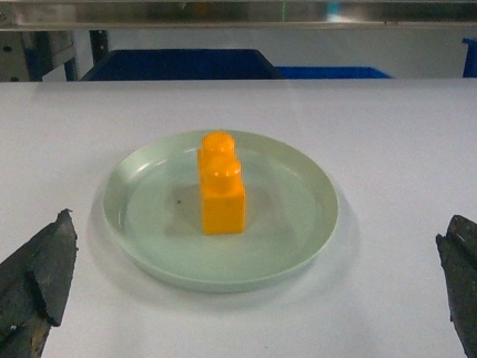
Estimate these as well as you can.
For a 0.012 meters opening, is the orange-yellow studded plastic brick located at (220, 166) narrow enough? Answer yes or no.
No.

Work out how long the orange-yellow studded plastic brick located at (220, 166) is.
I'd say 0.073 meters.

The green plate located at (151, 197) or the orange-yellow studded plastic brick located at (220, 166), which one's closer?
the orange-yellow studded plastic brick

